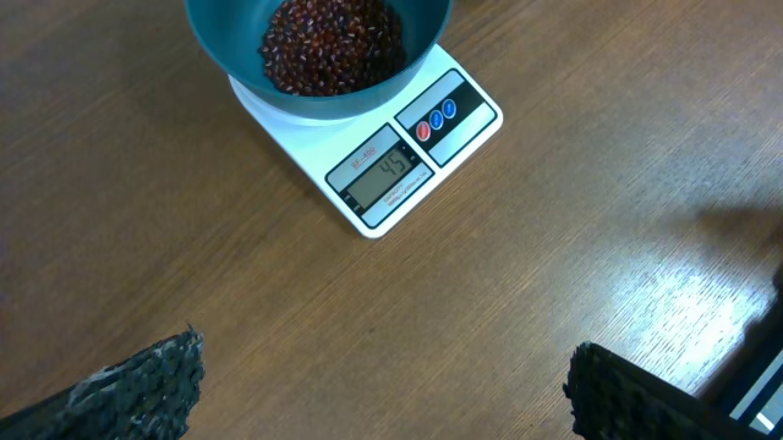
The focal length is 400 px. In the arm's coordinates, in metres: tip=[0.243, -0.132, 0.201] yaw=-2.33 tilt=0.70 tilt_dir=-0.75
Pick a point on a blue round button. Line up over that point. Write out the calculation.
Blue round button: pixel (449, 105)
Where the gripper would land: (392, 332)
Offset right in the picture: about 0.046 m
Offset up in the picture: about 0.178 m
Picture right, in the arm's axes = (cos(yaw), sin(yaw)) = (cos(-2.33), sin(-2.33)) = (-0.688, -0.725)
Picture up, in the arm's axes = (-sin(yaw), cos(yaw)) = (0.725, -0.688)
Move = offset right * picture right + offset up * picture up = 0.046 * (-0.688, -0.725) + 0.178 * (0.725, -0.688) = (0.097, -0.156) m
New position = tip + move = (0.243, -0.132) + (0.097, -0.156) = (0.340, -0.288) m
Length of the move = sqrt(0.097^2 + (-0.156)^2) = 0.184 m
Lined up already (within 0.02 m)? 0.184 >= 0.02, so no
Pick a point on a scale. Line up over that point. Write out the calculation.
Scale: pixel (376, 158)
Where the gripper would land: (392, 332)
Offset right in the picture: about -0.013 m
Offset up in the picture: about 0.133 m
Picture right, in the arm's axes = (cos(yaw), sin(yaw)) = (cos(-2.33), sin(-2.33)) = (-0.688, -0.725)
Picture up, in the arm's axes = (-sin(yaw), cos(yaw)) = (0.725, -0.688)
Move = offset right * picture right + offset up * picture up = -0.013 * (-0.688, -0.725) + 0.133 * (0.725, -0.688) = (0.105, -0.082) m
New position = tip + move = (0.243, -0.132) + (0.105, -0.082) = (0.348, -0.214) m
Length of the move = sqrt(0.105^2 + (-0.082)^2) = 0.133 m
Lined up already (within 0.02 m)? 0.133 >= 0.02, so no
